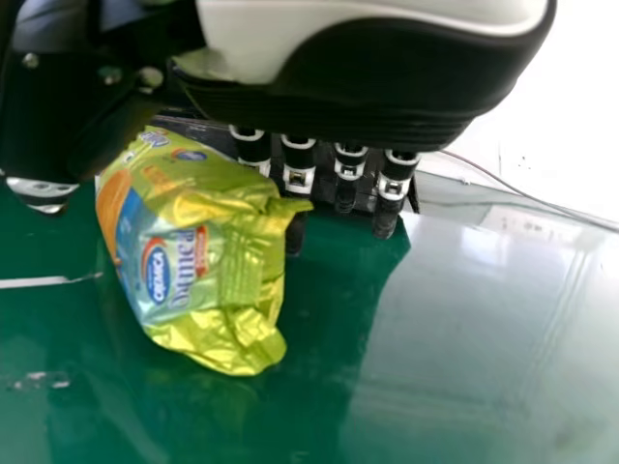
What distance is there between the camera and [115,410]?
7.0cm

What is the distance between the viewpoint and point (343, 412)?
0.089 m

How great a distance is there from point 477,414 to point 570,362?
6.8 cm

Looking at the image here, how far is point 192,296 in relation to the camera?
0.085 meters

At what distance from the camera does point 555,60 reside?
66.3 centimetres

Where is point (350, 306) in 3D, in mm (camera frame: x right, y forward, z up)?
(12, 145, -41)

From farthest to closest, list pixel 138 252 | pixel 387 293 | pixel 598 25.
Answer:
pixel 598 25 → pixel 387 293 → pixel 138 252

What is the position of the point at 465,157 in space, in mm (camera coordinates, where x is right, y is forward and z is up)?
(321, 749, 115)

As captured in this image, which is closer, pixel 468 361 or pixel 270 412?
pixel 270 412

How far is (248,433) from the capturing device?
7.5cm

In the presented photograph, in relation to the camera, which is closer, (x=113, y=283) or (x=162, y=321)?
(x=162, y=321)

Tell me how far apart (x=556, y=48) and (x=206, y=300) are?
897mm

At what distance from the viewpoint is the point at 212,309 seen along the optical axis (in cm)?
8.9

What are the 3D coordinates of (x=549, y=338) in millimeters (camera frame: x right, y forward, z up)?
(110, 142, -63)

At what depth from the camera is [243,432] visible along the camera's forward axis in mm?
75

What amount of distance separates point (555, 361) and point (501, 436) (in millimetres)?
63

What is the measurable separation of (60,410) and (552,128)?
2.994 ft

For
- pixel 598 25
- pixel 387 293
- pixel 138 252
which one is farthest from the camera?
pixel 598 25

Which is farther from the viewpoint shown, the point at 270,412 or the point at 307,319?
the point at 307,319

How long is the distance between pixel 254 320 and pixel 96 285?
74mm

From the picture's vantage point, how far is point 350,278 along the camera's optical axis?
0.562ft

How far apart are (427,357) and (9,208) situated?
0.232 meters

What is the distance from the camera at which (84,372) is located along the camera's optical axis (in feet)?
0.256
